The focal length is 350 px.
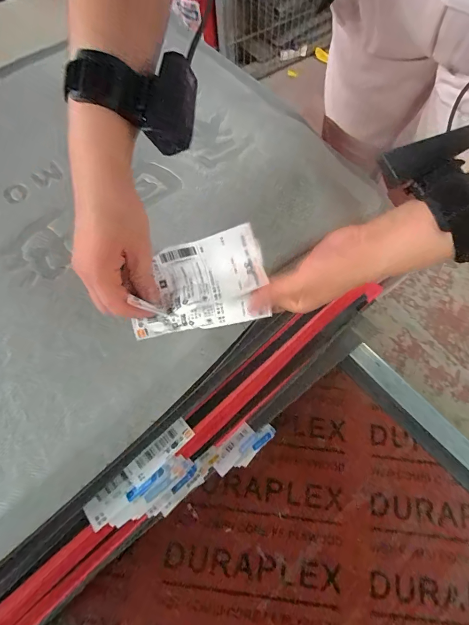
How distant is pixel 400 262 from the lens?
0.27 m

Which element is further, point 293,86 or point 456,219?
point 293,86

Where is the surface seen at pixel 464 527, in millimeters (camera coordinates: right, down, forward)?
(347, 323, 511)

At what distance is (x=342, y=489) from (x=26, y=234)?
583mm

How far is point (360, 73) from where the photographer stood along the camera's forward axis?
0.49 metres

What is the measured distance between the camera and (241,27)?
1143 mm

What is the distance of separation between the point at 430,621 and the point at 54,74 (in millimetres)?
966

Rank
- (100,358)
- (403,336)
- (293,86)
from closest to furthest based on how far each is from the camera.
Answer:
(100,358), (403,336), (293,86)

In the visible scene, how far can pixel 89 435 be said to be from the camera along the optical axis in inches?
13.36

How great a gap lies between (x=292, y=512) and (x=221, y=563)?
0.13 m

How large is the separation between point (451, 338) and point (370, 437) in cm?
50.1

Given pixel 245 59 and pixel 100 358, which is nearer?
pixel 100 358

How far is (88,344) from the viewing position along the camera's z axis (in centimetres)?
38.8

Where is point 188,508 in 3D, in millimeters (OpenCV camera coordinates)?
(-69, 303, 557)

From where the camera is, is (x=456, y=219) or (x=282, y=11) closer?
(x=456, y=219)

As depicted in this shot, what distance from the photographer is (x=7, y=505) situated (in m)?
0.33

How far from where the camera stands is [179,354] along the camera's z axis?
0.35 m

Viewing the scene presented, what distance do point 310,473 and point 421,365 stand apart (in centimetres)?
48.6

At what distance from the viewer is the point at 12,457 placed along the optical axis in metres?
0.35

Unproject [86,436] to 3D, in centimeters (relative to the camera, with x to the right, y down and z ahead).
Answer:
(-13.6, 11.5, 33.9)

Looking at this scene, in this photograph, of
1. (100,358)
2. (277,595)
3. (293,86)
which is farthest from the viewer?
(293,86)

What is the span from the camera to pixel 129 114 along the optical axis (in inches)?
10.56

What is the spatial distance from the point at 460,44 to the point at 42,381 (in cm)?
57.2
